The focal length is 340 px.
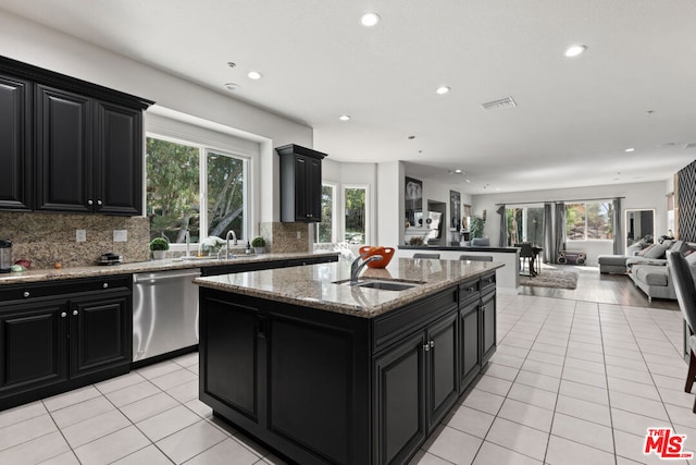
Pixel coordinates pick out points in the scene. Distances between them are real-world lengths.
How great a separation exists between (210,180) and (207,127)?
654 mm

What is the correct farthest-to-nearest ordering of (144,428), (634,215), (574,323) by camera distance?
1. (634,215)
2. (574,323)
3. (144,428)

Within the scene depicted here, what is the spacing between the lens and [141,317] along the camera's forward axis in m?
2.93

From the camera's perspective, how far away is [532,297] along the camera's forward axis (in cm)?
609

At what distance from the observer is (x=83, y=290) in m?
2.58

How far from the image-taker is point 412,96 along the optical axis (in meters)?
4.09

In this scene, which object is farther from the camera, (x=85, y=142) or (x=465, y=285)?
(x=85, y=142)

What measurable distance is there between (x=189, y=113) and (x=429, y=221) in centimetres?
686

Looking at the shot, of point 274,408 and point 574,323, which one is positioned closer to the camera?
point 274,408

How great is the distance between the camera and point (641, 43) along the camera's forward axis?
2877 mm

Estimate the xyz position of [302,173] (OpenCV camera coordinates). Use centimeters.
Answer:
(-65, -85, 487)

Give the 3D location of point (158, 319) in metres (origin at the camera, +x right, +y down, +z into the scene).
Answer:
(-1.71, 0.78, 3.05)

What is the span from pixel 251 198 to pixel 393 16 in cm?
308

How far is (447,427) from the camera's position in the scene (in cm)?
207

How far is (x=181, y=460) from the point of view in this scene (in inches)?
69.9

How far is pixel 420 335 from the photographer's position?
1758 mm

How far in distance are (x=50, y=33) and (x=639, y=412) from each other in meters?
5.21

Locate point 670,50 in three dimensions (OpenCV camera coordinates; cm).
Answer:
(286, -161, 300)

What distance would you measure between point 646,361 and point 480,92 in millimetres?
3180

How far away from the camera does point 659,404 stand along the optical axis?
235 cm

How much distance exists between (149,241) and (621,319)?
19.7 ft

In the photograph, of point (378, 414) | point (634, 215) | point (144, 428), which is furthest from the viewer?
point (634, 215)

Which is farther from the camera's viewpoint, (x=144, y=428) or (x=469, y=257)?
(x=469, y=257)
